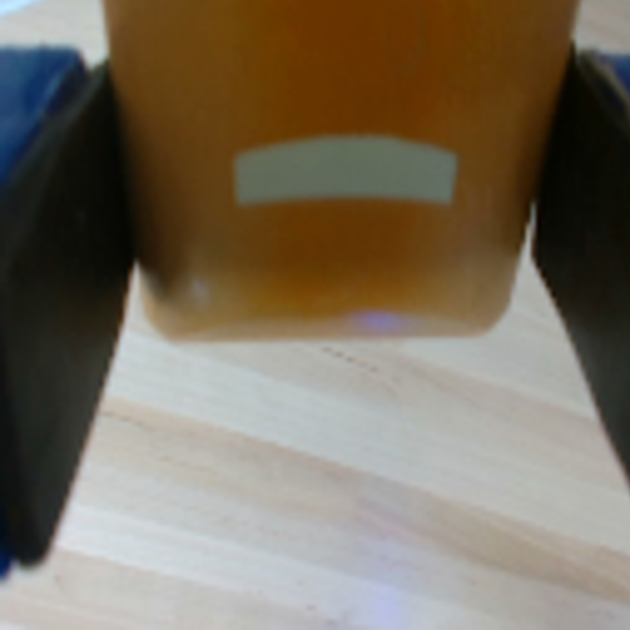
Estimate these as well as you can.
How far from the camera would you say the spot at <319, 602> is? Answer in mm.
447 mm
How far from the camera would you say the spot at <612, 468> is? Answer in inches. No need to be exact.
16 in
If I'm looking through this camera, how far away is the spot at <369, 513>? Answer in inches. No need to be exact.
16 in
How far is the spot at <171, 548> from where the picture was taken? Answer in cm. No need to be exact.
42 cm
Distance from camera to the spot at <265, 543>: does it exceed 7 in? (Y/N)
Y
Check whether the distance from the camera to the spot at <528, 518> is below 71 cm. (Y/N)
Y
